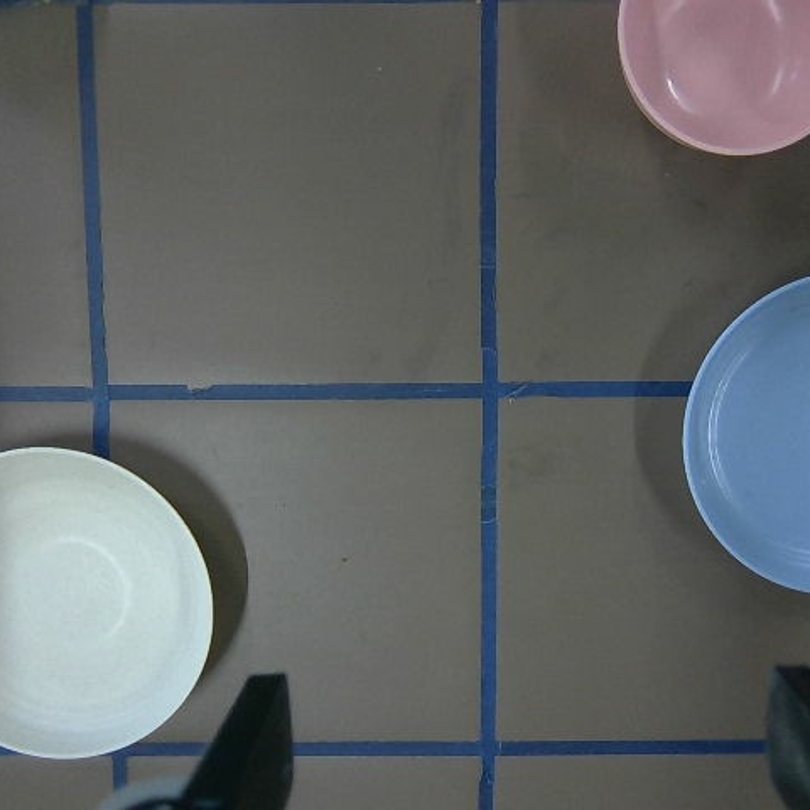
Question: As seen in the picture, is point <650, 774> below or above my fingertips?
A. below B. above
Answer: A

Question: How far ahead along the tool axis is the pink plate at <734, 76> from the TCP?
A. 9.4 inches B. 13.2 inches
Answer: B

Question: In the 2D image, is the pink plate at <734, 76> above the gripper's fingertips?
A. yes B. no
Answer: A

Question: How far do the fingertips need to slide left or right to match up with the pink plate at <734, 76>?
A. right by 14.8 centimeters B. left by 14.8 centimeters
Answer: A

